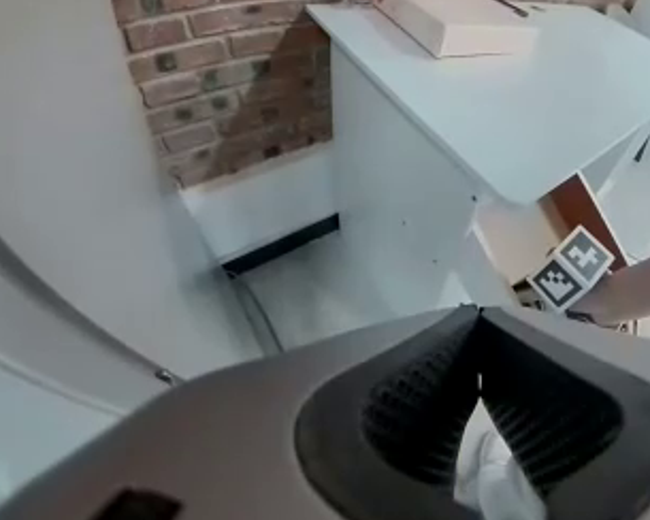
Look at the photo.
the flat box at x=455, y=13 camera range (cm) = 41.6
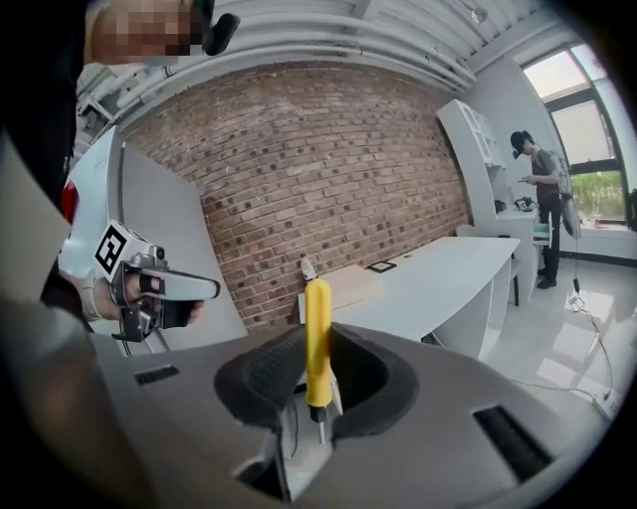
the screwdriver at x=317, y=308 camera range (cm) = 10.4
